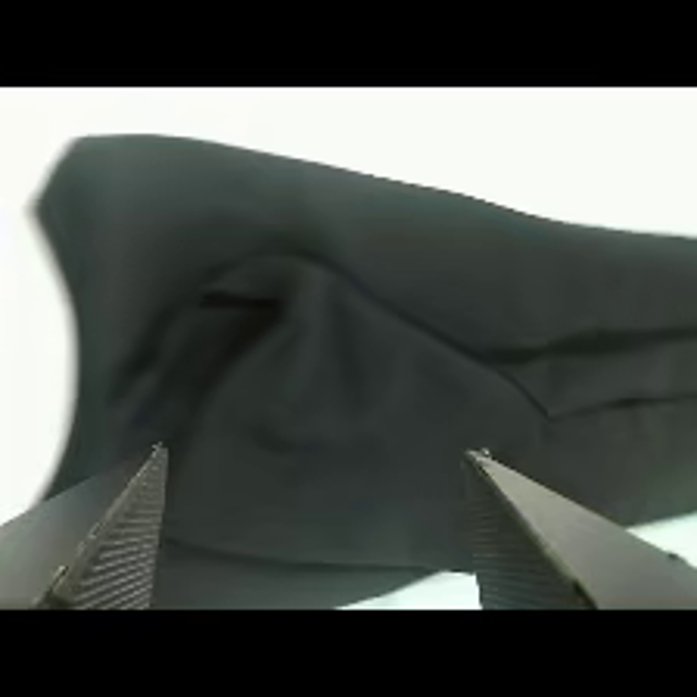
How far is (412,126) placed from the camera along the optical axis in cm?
35.2

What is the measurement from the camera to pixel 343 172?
332mm

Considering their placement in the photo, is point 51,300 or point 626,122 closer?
point 51,300

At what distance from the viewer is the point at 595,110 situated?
0.408 meters

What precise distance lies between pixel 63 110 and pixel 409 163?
156 millimetres

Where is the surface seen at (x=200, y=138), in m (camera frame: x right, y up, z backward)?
(-0.051, 0.091, -0.305)

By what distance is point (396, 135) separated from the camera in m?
0.348

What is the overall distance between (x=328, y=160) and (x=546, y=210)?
13.7 centimetres

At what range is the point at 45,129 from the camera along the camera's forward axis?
0.278 m

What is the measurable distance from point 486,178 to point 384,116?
0.228ft

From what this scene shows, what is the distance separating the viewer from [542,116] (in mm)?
391

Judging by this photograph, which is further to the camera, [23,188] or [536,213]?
[536,213]

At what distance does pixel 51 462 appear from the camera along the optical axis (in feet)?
0.964

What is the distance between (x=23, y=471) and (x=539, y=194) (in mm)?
288

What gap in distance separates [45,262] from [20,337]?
0.098 feet

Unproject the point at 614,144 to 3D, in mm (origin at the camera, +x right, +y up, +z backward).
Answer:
(162, 121, -418)

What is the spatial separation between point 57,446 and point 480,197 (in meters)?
0.234

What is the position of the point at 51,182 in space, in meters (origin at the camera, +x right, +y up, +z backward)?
(-0.102, 0.067, -0.279)

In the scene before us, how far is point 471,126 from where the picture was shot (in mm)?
371

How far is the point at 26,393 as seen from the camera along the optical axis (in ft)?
0.941
